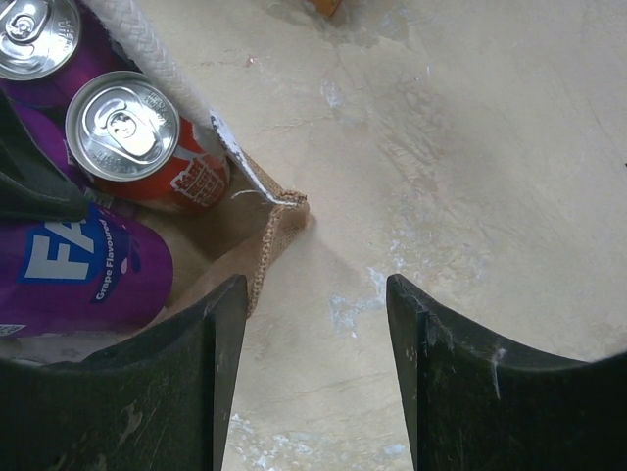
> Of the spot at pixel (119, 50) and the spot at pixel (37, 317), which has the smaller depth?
the spot at pixel (37, 317)
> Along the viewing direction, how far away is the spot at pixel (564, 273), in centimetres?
31.4 centimeters
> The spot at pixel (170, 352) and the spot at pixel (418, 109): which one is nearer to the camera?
the spot at pixel (170, 352)
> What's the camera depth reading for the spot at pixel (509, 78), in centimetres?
31.9 centimeters
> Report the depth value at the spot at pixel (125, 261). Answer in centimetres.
17.5 centimeters
